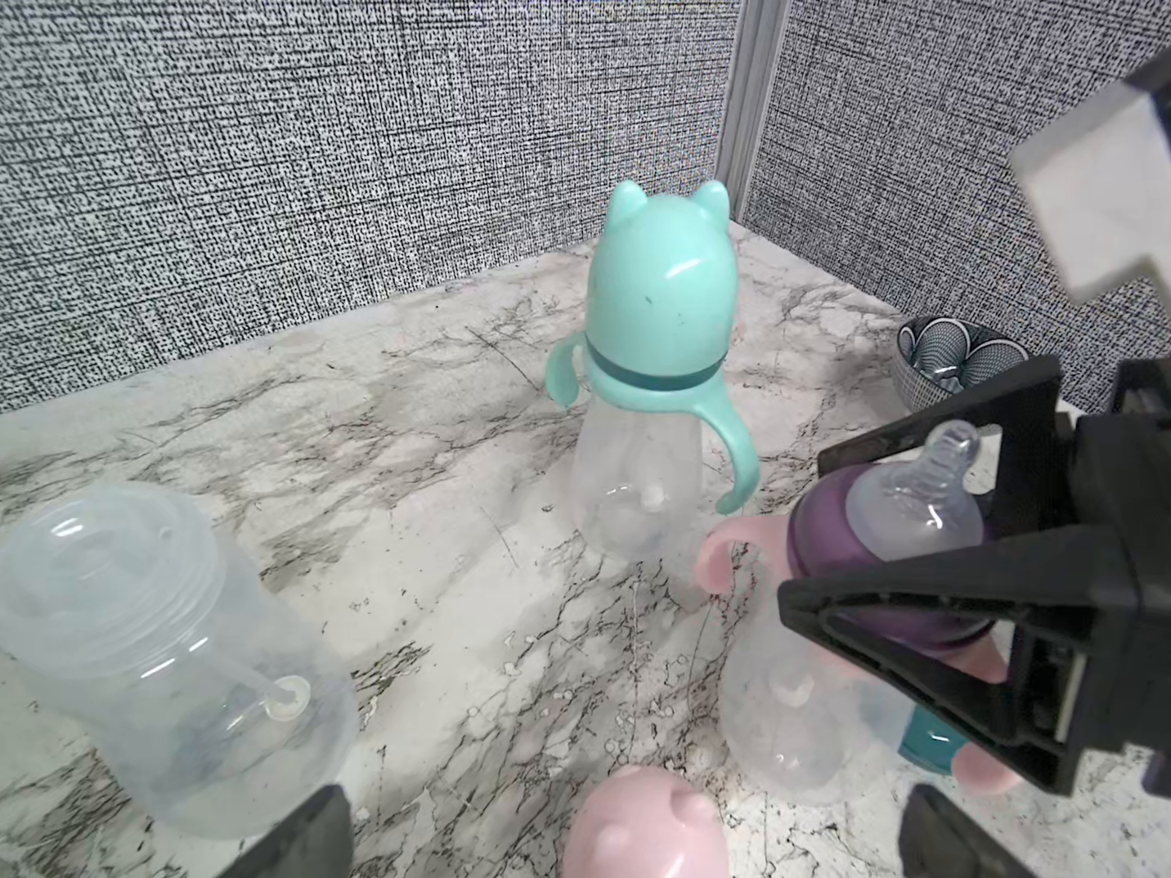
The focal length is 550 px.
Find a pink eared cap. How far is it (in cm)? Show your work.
Pixel: (640, 857)
Endpoints: (562, 873), (729, 873)
Size in pixels = 729 - 562 = 167 px
Real size: about 6.0 cm
Depth = focal length * real size / size in pixels = 550 * 6.0 / 167 = 19.8 cm
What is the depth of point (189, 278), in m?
0.413
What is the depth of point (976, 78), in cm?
50.7
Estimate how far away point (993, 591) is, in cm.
12.1
